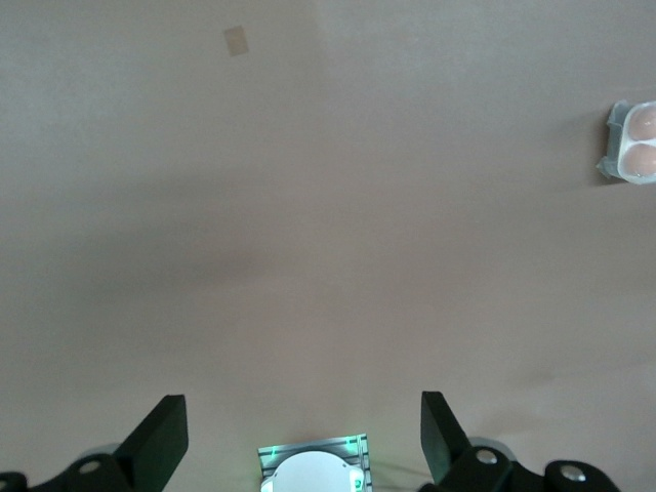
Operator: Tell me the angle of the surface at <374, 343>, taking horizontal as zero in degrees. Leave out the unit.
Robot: 0
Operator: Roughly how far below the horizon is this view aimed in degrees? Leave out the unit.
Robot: 70
